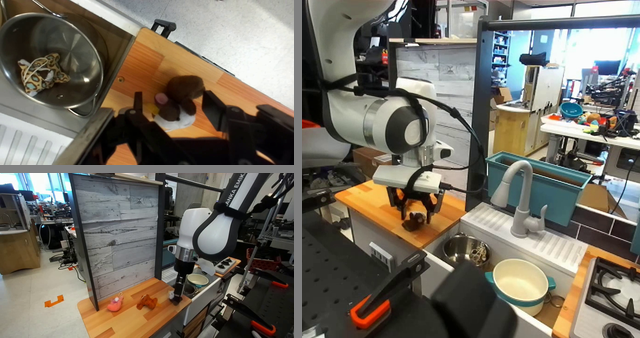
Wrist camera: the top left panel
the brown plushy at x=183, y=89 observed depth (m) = 0.17
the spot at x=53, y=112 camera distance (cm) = 21
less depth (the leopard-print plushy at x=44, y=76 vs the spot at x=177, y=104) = spot at x=177, y=104
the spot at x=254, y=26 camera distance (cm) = 77
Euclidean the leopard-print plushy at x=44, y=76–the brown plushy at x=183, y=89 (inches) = 7
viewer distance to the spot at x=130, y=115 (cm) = 12
